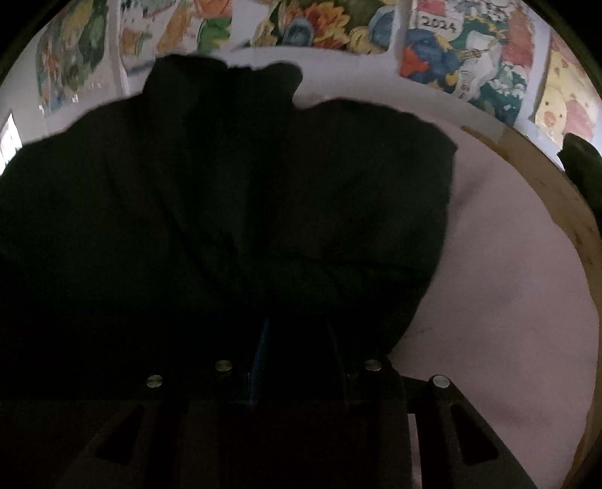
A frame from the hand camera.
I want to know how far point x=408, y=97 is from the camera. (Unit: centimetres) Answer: About 28.1 cm.
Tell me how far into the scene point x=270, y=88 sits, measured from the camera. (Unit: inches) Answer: About 6.8 in.
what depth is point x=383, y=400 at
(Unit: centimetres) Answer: About 6.0 cm.
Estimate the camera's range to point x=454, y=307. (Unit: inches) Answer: About 3.9 in.
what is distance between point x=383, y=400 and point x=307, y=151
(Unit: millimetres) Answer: About 131 mm.
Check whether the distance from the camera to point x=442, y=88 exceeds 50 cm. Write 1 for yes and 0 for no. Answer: 0
